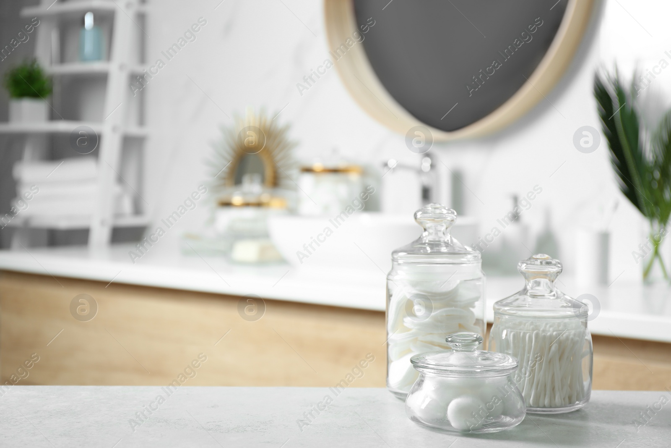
Question: Tell me the distance from the camera to the white sink basin.
1: 1.95 m 2: 1.11 m
Answer: 1

Question: Is the glass jar lid seen at (465, 359) nearer to the camera than pixel (174, 175), or the other way round?
1: the glass jar lid seen at (465, 359) 2: pixel (174, 175)
Answer: 1

Question: Which is closest to the camera between pixel (238, 94) and pixel (448, 278)?
1: pixel (238, 94) 2: pixel (448, 278)
Answer: 2

Question: Say the depth of the glass jar with cotton pads seen at (431, 295).
1: 5.33 m 2: 2.50 m 3: 1.18 m 4: 0.55 m
Answer: 3

Question: How much distance separates the camera from the cotton ball seen at (426, 406)?
1: 0.51 m 2: 1.11 m 3: 0.35 m 4: 0.75 m
Answer: 2

Question: distance the glass jar lid seen at (465, 359) and the cotton ball seen at (426, 406)
1: 0.10 m 2: 0.07 m
Answer: 2

Question: Give me the range from the camera to pixel (320, 289).
1: 1.89 m 2: 1.06 m 3: 0.33 m 4: 0.59 m
Answer: 1

